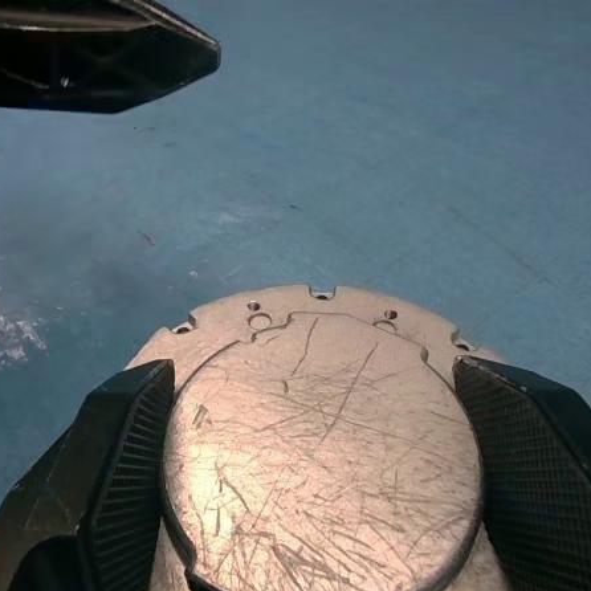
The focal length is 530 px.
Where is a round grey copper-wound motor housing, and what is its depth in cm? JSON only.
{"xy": [323, 493], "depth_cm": 8.3}
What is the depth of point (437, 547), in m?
0.077
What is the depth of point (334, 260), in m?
0.186
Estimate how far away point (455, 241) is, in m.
0.192
